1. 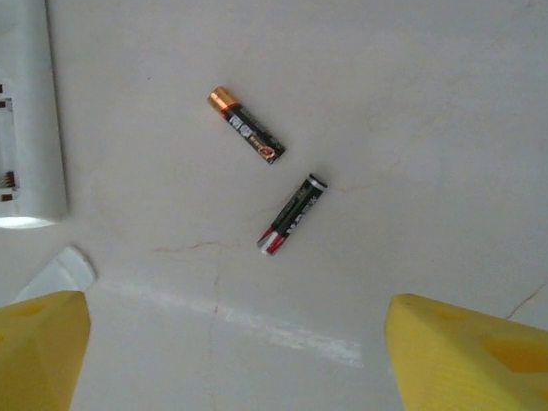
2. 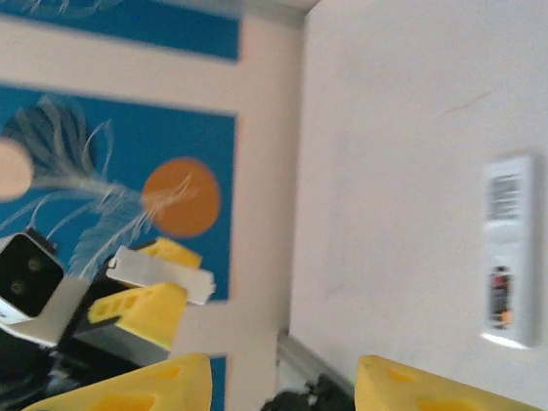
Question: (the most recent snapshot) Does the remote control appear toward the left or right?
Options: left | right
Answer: right

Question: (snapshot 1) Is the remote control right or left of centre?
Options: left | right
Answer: left

